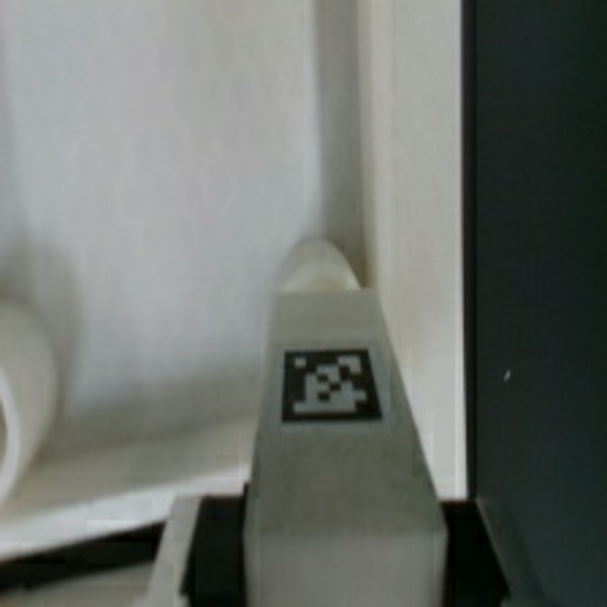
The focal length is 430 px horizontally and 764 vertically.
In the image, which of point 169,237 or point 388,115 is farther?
point 169,237

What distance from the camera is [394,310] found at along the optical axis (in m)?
0.137

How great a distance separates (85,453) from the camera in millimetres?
162

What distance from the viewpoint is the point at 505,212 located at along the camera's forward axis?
6.45 inches

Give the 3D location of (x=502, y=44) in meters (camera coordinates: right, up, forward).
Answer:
(0.071, 0.052, 0.157)

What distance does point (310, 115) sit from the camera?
0.505 ft

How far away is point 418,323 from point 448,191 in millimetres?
25

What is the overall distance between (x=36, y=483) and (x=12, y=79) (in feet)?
0.261

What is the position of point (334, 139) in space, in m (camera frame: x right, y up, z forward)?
(0.010, 0.033, 0.155)

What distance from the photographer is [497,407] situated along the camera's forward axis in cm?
17.2

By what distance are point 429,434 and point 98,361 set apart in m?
0.120

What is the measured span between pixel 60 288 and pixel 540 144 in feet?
0.590

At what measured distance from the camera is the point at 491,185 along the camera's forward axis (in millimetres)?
162

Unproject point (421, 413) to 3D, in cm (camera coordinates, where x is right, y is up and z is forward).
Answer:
(3.7, -2.1, 14.1)

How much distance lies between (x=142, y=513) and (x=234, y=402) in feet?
0.129

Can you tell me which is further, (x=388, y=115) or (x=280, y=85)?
(x=280, y=85)

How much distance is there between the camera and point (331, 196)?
15.7 centimetres

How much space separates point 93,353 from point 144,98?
0.184 feet

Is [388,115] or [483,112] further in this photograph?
[483,112]

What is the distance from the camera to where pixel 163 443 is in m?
0.158

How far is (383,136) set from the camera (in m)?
0.130
